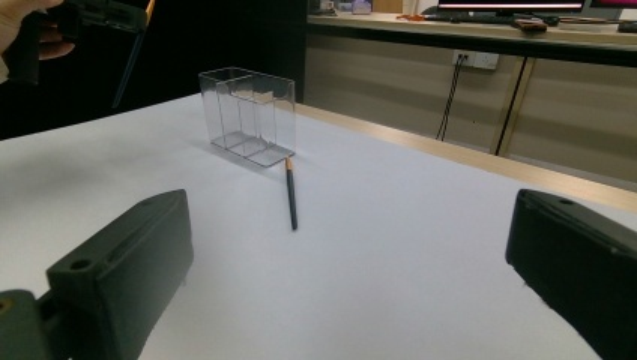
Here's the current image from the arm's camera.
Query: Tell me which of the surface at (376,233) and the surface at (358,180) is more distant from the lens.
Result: Probably the surface at (358,180).
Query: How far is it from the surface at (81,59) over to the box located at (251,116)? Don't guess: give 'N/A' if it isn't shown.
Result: About 0.768m.
